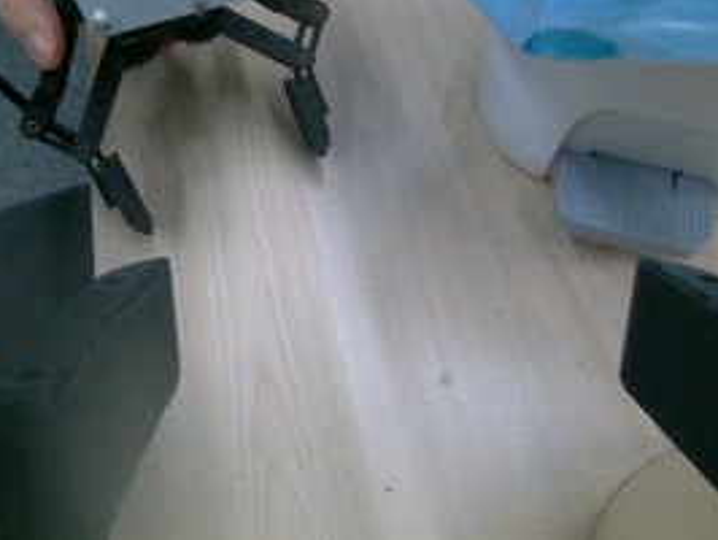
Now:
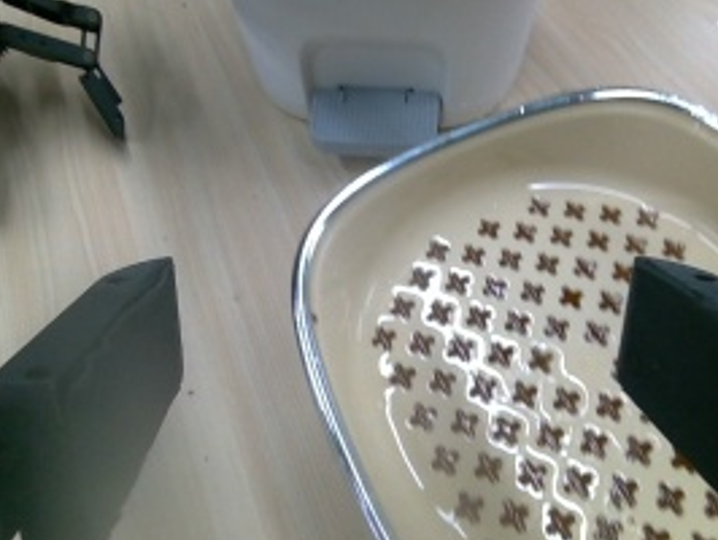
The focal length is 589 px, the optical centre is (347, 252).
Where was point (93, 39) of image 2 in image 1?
[310, 35]
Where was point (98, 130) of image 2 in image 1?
[287, 136]
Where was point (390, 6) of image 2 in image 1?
out of view
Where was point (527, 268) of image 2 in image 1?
out of view
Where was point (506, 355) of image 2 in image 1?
out of view
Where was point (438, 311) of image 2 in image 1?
out of view
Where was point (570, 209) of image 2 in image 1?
out of view
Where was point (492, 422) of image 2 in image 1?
out of view
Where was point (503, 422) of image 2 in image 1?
out of view
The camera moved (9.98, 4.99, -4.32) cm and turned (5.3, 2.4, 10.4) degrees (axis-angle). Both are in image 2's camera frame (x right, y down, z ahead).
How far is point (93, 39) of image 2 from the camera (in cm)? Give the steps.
Same point in image 1: (310, 35)
Lens distortion: small
Corrected for the turn = (310, 35) rotated by (-5.3, -2.4, -10.4) degrees = (254, 106)
Disparity in x = 254 - 93 = 161 px
Pixels from centre = 254 - 347 = -93 px
Depth = (focal length * move right - pixels from centre * move ahead) / disparity = (589 * 9.98 - (-93) * (-4.32)) / 161 = (5878.22 - 401.76) / 161 = 5476.46 / 161 = 34.0 cm
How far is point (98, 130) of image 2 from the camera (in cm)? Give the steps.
Same point in image 1: (287, 136)
Lens distortion: small
Corrected for the turn = (287, 136) rotated by (-5.3, -2.4, -10.4) degrees = (248, 206)
Disparity in x = 248 - 98 = 150 px
Pixels from centre = 248 - 347 = -99 px
Depth = (focal length * move right - pixels from centre * move ahead) / disparity = (589 * 9.98 - (-99) * (-4.32)) / 150 = (5878.22 - 427.68) / 150 = 5450.54 / 150 = 36.3 cm
